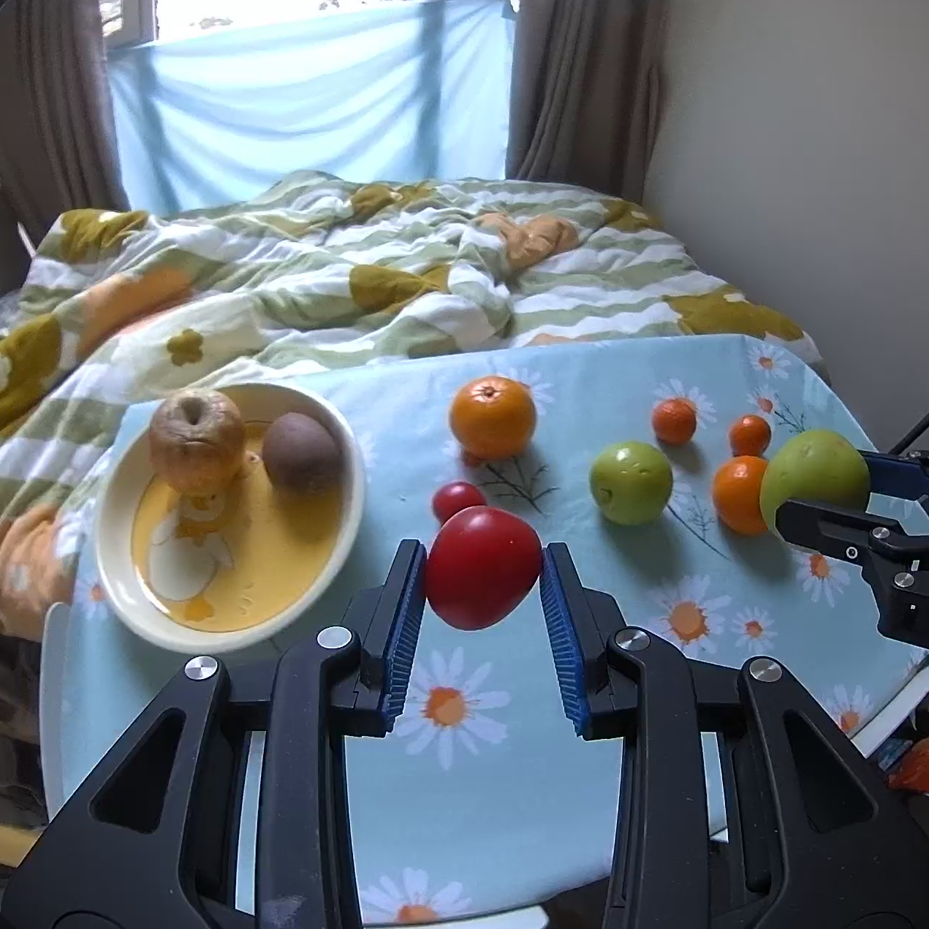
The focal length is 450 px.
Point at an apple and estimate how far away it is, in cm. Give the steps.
Position in the image: (631, 482)
Endpoints: (631, 441), (631, 525)
Size in pixels = 525 - 441 = 84 px
Actual size ≈ 5.2 cm
Depth = focal length × actual size / size in pixels = 450 × 5.2 / 84 = 27.9 cm
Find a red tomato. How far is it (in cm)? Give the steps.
Position in the image: (485, 554)
Endpoints: (441, 617), (516, 517)
Size in pixels = √((516 - 441)² + (617 - 517)²) = 125 px
Actual size ≈ 3.4 cm
Depth = focal length × actual size / size in pixels = 450 × 3.4 / 125 = 12.2 cm
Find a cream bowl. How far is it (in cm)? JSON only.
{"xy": [262, 402], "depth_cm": 30.4}
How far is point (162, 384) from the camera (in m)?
0.57
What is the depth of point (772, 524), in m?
0.17
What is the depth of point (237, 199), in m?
1.18
